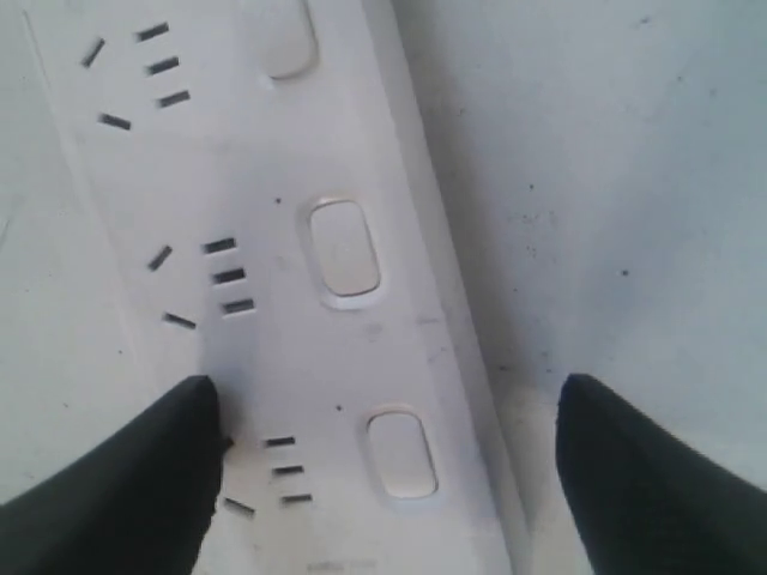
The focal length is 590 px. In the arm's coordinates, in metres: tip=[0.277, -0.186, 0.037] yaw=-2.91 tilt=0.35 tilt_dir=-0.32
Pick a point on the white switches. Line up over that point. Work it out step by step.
White switches: pixel (344, 248)
Spot straight below the gripper: (389, 418)
Error right in the image ≈ -0.007 m
Error up in the image ≈ 0.035 m
Image right, in the arm's axes = (cos(yaw), sin(yaw)) = (cos(-2.91), sin(-2.91)) = (-0.973, -0.230)
Image up, in the arm's axes = (-sin(yaw), cos(yaw)) = (0.230, -0.973)
Move = error right × image right + error up × image up = -0.007 × (-0.973, -0.230) + 0.035 × (0.230, -0.973) = (0.015, -0.032) m
Goal = tip + move = (0.277, -0.186) + (0.015, -0.032) = (0.292, -0.218) m
Distance to move = √(0.015² + (-0.032)²) = 0.035 m
Already lined up (within 0.02 m)? 0.035 ≥ 0.02, so no
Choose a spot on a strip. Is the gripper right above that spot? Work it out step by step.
Strip: pixel (277, 347)
Spot straight below the gripper: (389, 418)
Error right in the image ≈ -0.021 m
Error up in the image ≈ 0.014 m
Image right, in the arm's axes = (cos(yaw), sin(yaw)) = (cos(-2.91), sin(-2.91)) = (-0.973, -0.230)
Image up, in the arm's axes = (-sin(yaw), cos(yaw)) = (0.230, -0.973)
Move = error right × image right + error up × image up = -0.021 × (-0.973, -0.230) + 0.014 × (0.230, -0.973) = (0.024, -0.009) m
Goal = tip + move = (0.277, -0.186) + (0.024, -0.009) = (0.301, -0.195) m
Distance to move = √(0.024² + (-0.009)²) = 0.026 m
Lined up (within 0.02 m)? 0.026 ≥ 0.02, so no
